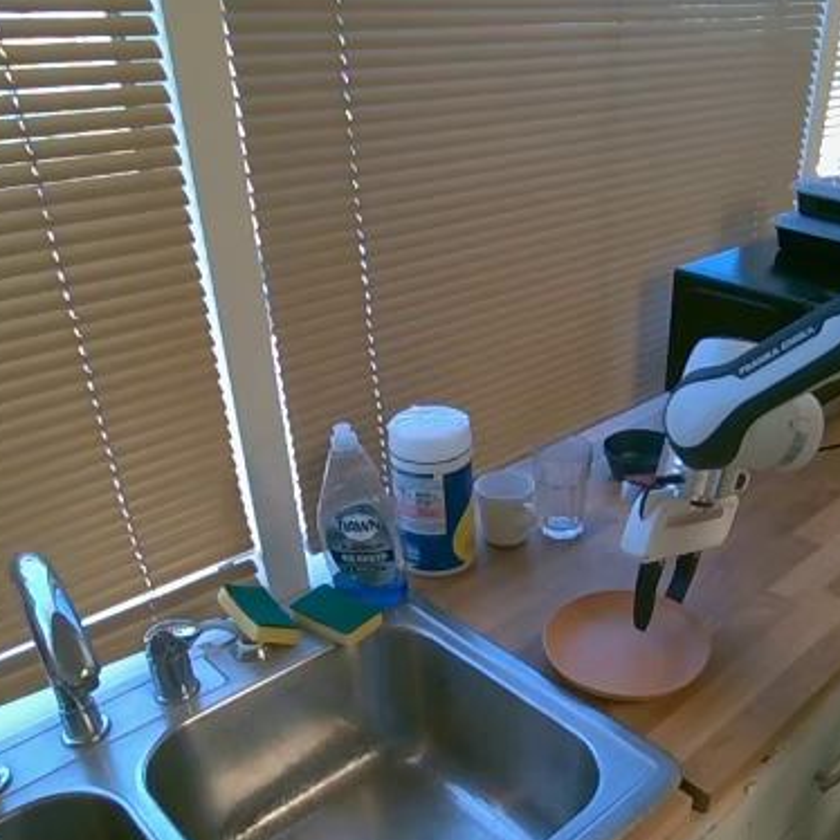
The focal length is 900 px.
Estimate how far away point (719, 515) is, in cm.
110.1
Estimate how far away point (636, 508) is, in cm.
99.4
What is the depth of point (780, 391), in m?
0.818
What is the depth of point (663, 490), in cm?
100.1
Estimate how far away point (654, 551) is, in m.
1.002
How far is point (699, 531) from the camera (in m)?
1.071
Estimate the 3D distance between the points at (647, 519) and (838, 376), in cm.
26.6
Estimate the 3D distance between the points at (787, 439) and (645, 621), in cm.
28.0
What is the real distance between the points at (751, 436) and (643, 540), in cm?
17.6
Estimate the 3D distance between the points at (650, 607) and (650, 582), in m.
0.034
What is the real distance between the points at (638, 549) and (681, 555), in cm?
13.9
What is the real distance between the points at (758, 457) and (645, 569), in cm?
20.5
